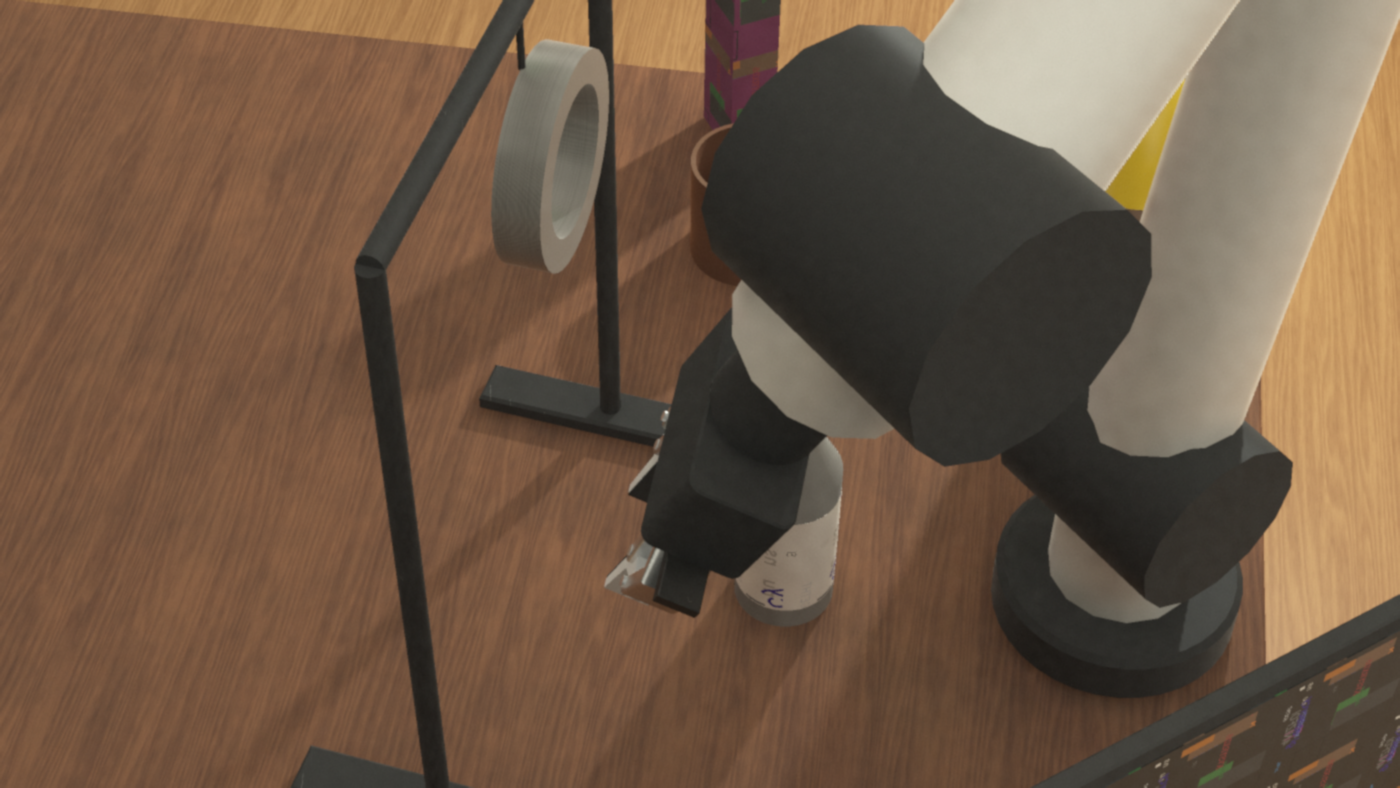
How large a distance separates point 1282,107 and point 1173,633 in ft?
1.162

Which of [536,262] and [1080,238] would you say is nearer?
[1080,238]

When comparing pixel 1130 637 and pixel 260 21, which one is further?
pixel 260 21

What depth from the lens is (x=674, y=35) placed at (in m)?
2.645

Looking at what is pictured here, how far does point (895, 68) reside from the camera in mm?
780

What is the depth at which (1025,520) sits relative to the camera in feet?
4.366

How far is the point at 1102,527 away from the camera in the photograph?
3.961 feet

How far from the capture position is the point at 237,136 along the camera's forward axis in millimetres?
1601

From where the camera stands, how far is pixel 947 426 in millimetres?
767

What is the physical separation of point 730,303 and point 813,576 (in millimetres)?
262

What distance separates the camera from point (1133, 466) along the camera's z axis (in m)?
1.190

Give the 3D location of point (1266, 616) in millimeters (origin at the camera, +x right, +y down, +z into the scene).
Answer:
(512, 201, 2093)

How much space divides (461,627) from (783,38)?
1.449 metres

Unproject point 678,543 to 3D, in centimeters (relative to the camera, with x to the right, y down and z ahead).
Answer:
(-0.8, 5.8, 89.8)

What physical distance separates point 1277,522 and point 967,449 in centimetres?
145.6

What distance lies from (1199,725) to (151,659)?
0.715 metres

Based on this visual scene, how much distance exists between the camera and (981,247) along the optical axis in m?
0.728

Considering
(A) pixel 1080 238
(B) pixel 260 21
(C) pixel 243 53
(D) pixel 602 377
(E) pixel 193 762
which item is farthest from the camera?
(B) pixel 260 21

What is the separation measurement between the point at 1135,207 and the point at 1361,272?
114.9 cm

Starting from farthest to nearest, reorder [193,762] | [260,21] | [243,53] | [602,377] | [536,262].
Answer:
[260,21] > [243,53] > [602,377] > [193,762] > [536,262]

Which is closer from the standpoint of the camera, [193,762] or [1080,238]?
[1080,238]

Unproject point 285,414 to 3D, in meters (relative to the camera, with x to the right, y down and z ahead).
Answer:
(-0.255, 0.013, 1.427)

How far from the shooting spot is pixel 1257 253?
109.4 centimetres
